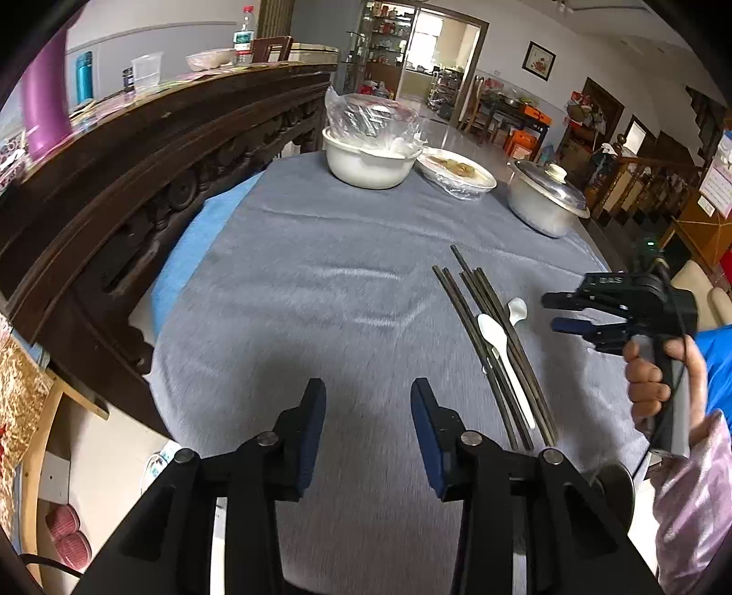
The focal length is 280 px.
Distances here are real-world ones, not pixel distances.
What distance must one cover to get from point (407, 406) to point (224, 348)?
17.4 cm

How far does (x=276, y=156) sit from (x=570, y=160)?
500.5 centimetres

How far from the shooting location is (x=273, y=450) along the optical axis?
7.2cm

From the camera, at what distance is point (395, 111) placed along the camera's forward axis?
1.281 ft

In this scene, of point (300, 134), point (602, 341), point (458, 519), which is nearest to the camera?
point (458, 519)

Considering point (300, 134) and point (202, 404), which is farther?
point (300, 134)

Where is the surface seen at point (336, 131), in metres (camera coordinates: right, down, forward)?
(-0.051, -0.316, 0.408)

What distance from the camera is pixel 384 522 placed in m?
0.173

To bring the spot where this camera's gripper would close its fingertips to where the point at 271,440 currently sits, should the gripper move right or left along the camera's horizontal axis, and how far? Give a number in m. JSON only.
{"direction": "left", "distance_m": 0.028}

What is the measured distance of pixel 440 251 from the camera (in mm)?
400

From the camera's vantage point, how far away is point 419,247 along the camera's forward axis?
1.290ft

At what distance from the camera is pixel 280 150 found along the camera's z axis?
585 mm

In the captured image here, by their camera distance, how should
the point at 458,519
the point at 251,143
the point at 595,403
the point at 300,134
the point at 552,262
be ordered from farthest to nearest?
the point at 300,134
the point at 552,262
the point at 251,143
the point at 595,403
the point at 458,519

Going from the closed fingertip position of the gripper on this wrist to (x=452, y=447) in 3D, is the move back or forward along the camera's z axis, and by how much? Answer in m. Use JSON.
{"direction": "back", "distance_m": 0.055}

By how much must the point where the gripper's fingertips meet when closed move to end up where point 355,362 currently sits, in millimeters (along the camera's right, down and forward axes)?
(-9, 10, 127)

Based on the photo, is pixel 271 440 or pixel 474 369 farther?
pixel 474 369

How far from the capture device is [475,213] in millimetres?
522

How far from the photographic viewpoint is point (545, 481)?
2.16 inches

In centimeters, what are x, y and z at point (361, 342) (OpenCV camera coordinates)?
(-0.4, 2.7, 27.3)

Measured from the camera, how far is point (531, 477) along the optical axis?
0.202 ft

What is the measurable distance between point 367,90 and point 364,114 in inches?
157.09

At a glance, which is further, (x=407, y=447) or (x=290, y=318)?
(x=290, y=318)

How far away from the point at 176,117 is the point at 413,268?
370 millimetres

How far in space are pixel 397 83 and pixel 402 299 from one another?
4.605 metres

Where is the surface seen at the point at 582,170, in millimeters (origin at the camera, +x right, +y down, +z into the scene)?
(3479, -2320, 3048)

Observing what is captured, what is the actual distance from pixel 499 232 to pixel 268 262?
43.6 centimetres

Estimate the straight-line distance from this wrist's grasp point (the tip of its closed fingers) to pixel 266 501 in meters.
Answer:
0.080
